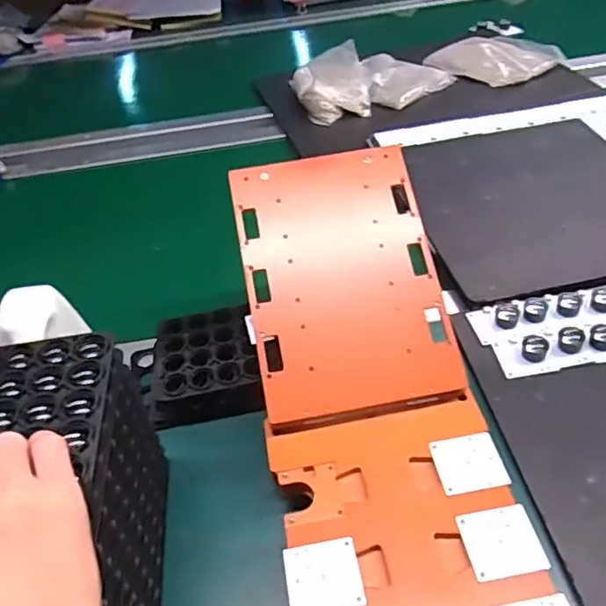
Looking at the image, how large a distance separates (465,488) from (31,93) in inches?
50.15

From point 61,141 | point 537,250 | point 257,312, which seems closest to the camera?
point 257,312

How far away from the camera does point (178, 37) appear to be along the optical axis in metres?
1.30

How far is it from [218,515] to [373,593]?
142mm

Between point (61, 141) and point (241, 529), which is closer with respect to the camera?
point (241, 529)

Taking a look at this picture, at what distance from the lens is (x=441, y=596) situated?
36.5 cm

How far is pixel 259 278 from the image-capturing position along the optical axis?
19.45 inches

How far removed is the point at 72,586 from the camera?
0.736 feet

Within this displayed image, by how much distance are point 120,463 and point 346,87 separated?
71.1 cm

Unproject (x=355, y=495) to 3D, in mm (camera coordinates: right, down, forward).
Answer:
(38, 139, 420)

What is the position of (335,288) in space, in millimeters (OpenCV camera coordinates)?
(27, -12, 492)

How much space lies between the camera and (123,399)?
405 millimetres

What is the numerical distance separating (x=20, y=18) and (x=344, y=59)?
3.392 feet

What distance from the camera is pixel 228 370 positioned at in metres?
0.52

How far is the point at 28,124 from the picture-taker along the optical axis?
4.279ft

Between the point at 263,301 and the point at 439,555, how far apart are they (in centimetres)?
23.2

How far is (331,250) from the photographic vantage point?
50.4 centimetres

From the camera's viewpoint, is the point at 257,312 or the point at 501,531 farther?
the point at 257,312

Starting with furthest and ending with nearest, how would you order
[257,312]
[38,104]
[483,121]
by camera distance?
[38,104], [483,121], [257,312]

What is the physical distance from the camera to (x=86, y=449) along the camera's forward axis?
32.6cm

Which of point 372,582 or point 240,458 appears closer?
point 372,582

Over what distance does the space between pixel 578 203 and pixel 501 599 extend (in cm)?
48.1

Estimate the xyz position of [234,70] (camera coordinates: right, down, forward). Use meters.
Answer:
(-0.224, -0.755, 1.896)
